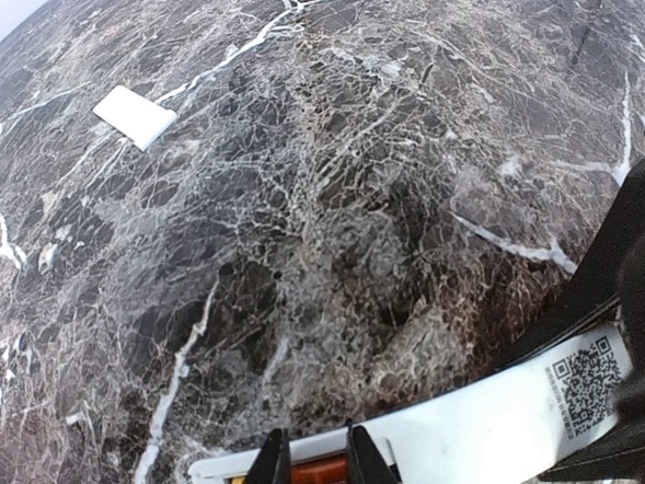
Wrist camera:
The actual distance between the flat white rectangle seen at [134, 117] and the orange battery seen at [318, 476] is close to nineteen centimetres.
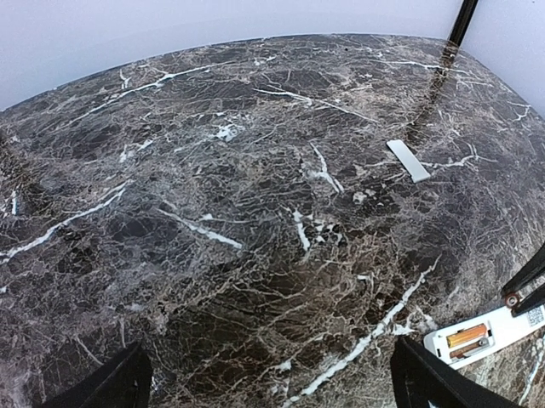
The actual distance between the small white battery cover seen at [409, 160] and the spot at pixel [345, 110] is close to eleven centimetres.
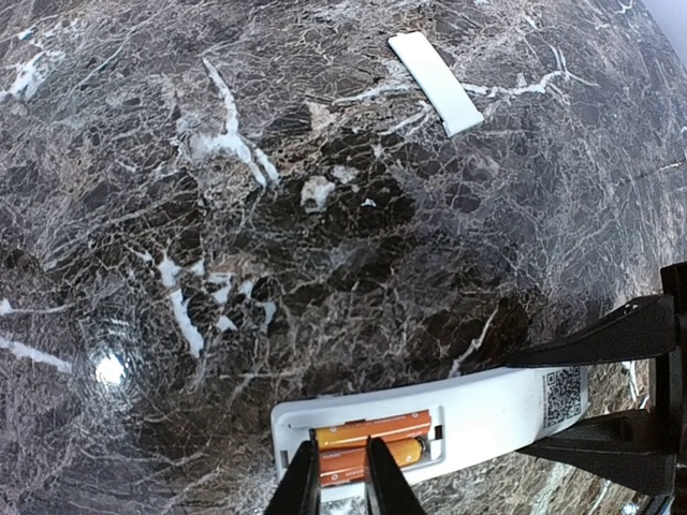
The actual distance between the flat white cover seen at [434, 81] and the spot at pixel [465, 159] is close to four centimetres.
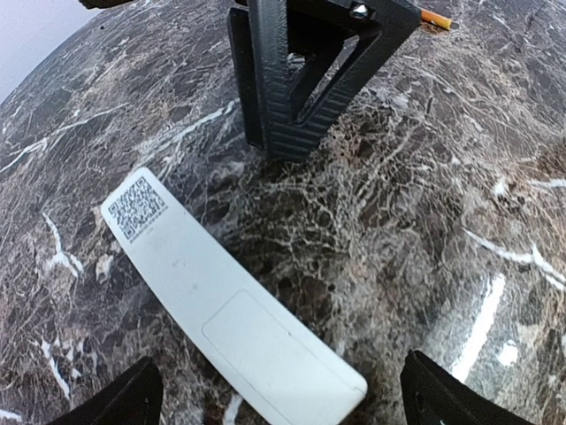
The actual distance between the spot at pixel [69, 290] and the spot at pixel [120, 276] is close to four centimetres.
